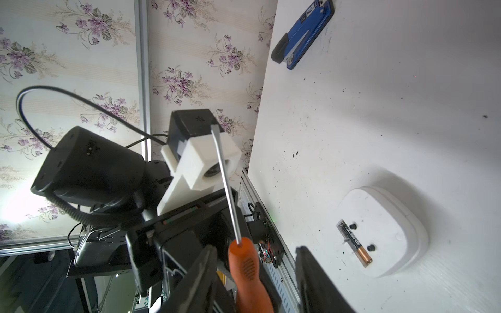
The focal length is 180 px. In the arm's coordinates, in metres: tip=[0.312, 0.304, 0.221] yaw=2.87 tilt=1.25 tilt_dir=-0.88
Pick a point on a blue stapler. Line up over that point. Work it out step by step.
Blue stapler: at (304, 32)
Going straight down, the gripper lands at: (454, 220)
Offset right in the image ~ -0.180 m
Offset up in the image ~ 0.322 m
Image right, in the arm's axes = (cos(yaw), sin(yaw)) = (cos(2.87), sin(2.87)) = (-0.963, 0.268)
Image up, in the arm's axes = (-sin(yaw), cos(yaw)) = (-0.268, -0.963)
Move = offset right * image right + offset up * image up = -0.180 * (-0.963, 0.268) + 0.322 * (-0.268, -0.963) = (0.087, -0.358) m
Goal = tip + move = (0.312, 0.304) + (0.087, -0.358) = (0.399, -0.054) m
Length of the move = sqrt(0.087**2 + (-0.358)**2) = 0.368 m
Lined up before moving (within 0.02 m)? 0.368 >= 0.02, so no
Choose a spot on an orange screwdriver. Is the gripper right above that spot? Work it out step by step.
Orange screwdriver: at (247, 271)
Going straight down, the gripper lands at: (454, 220)
Offset right in the image ~ -0.012 m
Offset up in the image ~ -0.014 m
Image right, in the arm's axes = (cos(yaw), sin(yaw)) = (cos(2.87), sin(2.87)) = (-0.963, 0.268)
Image up, in the arm's axes = (-sin(yaw), cos(yaw)) = (-0.268, -0.963)
Move = offset right * image right + offset up * image up = -0.012 * (-0.963, 0.268) + (-0.014) * (-0.268, -0.963) = (0.015, 0.010) m
Goal = tip + move = (0.312, 0.304) + (0.015, 0.010) = (0.327, 0.314) m
Length of the move = sqrt(0.015**2 + 0.010**2) = 0.018 m
Lined up (within 0.02 m)? 0.018 < 0.02, so yes
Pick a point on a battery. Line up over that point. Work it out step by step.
Battery: at (355, 244)
Going straight down, the gripper lands at: (454, 220)
Offset right in the image ~ -0.084 m
Offset up in the image ~ -0.043 m
Image right, in the arm's axes = (cos(yaw), sin(yaw)) = (cos(2.87), sin(2.87)) = (-0.963, 0.268)
Image up, in the arm's axes = (-sin(yaw), cos(yaw)) = (-0.268, -0.963)
Move = offset right * image right + offset up * image up = -0.084 * (-0.963, 0.268) + (-0.043) * (-0.268, -0.963) = (0.092, 0.019) m
Goal = tip + move = (0.312, 0.304) + (0.092, 0.019) = (0.404, 0.323) m
Length of the move = sqrt(0.092**2 + 0.019**2) = 0.094 m
Lined up before moving (within 0.02 m)? 0.094 >= 0.02, so no
